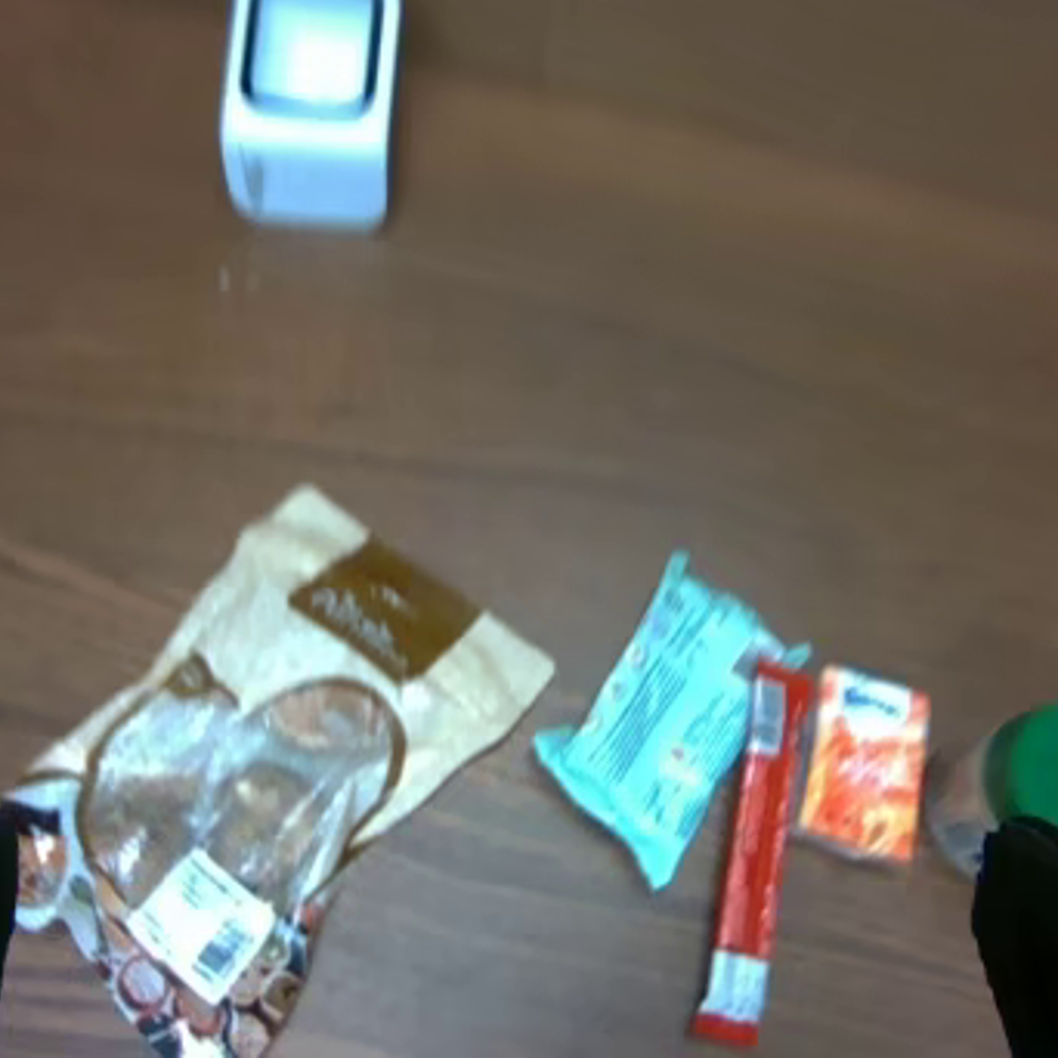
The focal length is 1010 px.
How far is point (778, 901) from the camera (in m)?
0.438
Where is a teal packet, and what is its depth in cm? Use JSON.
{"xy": [638, 765], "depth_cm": 43.6}
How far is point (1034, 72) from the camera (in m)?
0.662
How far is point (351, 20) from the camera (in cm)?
53.8
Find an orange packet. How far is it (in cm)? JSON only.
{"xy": [870, 716], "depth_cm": 45.1}
